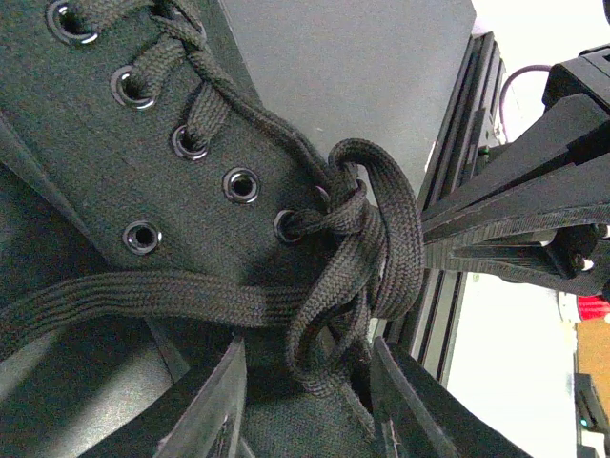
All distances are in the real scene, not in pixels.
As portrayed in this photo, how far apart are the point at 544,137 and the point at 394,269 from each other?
0.272 ft

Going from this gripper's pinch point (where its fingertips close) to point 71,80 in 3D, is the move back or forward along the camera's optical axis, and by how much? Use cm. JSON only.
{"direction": "back", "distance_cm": 1.7}

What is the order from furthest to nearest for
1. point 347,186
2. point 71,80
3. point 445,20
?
point 445,20
point 347,186
point 71,80

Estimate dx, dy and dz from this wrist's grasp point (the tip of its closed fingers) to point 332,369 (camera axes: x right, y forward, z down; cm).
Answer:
(0.6, 0.4, 0.4)

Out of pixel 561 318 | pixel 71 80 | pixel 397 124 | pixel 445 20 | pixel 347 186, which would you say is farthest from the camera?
pixel 561 318

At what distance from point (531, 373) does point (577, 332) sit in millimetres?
360

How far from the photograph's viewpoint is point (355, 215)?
0.10 m

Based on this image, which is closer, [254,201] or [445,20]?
[254,201]

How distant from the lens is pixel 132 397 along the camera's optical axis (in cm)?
11.7

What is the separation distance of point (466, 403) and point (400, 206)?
26.8cm

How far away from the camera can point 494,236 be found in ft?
0.42

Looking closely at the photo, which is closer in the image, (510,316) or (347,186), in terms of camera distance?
(347,186)

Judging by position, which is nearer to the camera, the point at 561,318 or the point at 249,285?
the point at 249,285

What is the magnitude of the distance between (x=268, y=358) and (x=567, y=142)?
120 millimetres

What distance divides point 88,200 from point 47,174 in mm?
11

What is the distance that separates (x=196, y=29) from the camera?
0.10 m

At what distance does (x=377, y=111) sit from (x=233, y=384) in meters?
0.22

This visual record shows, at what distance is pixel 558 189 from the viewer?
119mm

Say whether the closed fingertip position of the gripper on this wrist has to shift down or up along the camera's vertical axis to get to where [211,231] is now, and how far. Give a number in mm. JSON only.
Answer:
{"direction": "up", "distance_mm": 33}

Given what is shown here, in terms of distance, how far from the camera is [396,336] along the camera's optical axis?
0.25m

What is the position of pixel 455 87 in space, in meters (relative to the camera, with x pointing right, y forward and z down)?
(0.163, 0.407, -0.158)

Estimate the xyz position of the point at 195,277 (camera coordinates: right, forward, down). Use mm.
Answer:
(-26, 89, 11)

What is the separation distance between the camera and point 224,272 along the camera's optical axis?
92 mm

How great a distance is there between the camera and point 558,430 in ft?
1.66

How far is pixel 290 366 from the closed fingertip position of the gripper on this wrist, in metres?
0.005

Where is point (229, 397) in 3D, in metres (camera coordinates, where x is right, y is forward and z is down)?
(-0.016, 0.079, 0.035)

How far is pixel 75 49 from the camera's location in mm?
79
